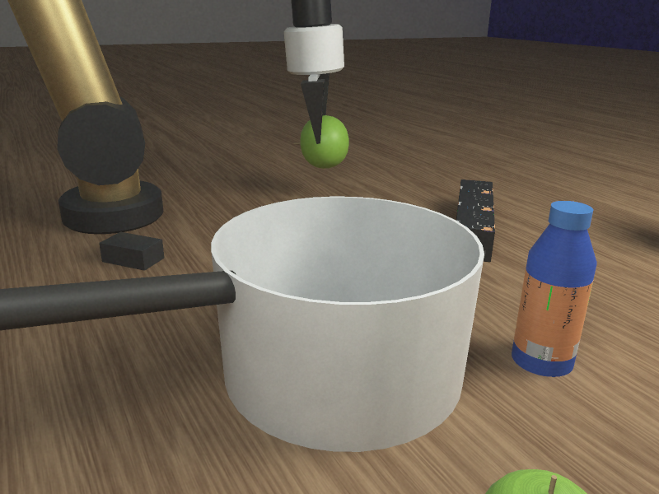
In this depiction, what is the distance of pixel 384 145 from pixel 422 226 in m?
0.722

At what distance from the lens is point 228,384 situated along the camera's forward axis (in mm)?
427

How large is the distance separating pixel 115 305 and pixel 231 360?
109 mm

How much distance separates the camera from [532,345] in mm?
462

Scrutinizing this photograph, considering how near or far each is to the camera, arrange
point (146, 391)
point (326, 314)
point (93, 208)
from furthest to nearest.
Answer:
1. point (93, 208)
2. point (146, 391)
3. point (326, 314)

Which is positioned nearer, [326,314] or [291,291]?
[326,314]

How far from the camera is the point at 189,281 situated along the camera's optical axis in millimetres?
353

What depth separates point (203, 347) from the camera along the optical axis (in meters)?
0.496

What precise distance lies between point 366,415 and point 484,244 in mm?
345

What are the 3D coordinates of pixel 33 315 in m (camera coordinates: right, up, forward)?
(-0.155, -0.036, 0.299)

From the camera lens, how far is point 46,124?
132.6 cm

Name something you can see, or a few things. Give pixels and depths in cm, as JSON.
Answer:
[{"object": "bottle", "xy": [555, 292], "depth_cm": 43.6}, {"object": "pot", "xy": [315, 345], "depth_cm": 35.1}]

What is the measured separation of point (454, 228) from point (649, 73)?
2.505 metres

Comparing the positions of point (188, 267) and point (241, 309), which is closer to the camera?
point (241, 309)

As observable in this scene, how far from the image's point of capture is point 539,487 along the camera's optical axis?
0.283 metres

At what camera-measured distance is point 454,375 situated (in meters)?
0.403

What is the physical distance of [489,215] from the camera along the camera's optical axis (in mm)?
695

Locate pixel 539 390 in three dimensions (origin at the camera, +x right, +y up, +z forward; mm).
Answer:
(165, -113, 448)
